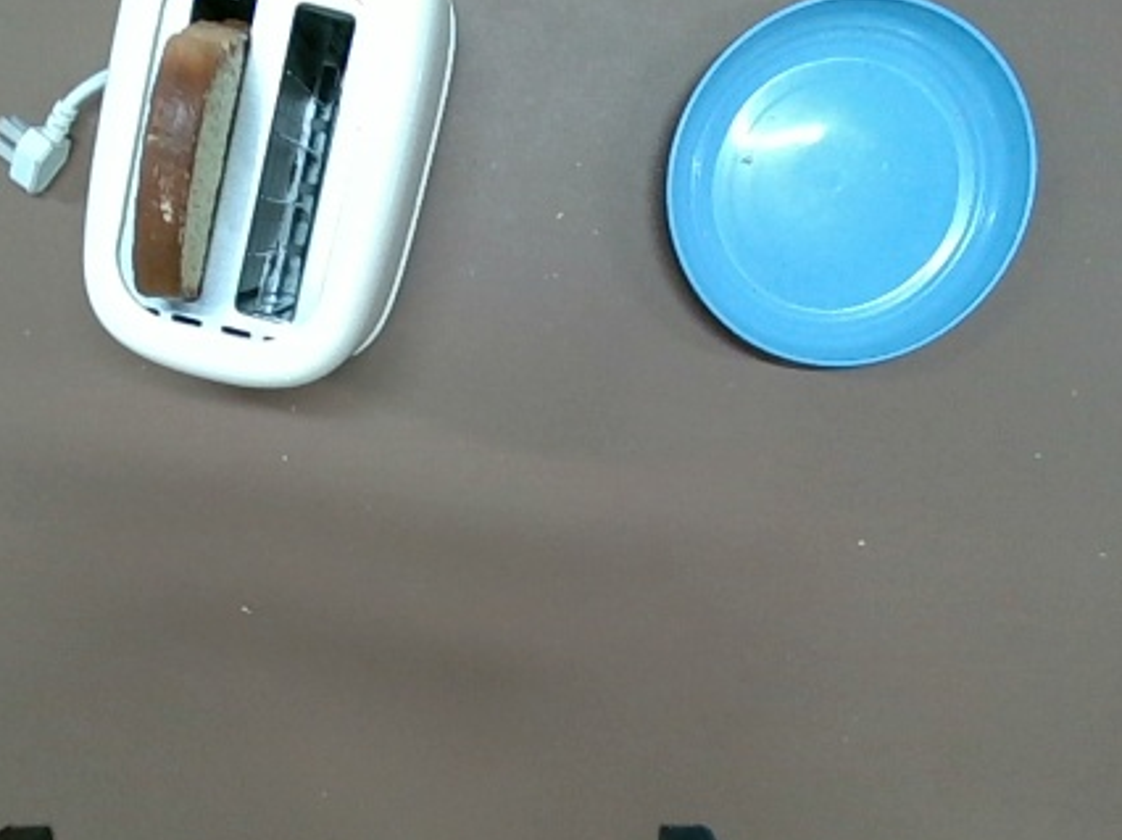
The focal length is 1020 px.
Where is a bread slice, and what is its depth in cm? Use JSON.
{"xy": [196, 88], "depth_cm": 36.0}
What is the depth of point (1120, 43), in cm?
55.3
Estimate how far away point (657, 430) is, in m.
0.606
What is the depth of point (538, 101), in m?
0.567
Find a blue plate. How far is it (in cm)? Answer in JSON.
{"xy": [852, 167], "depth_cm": 56.4}
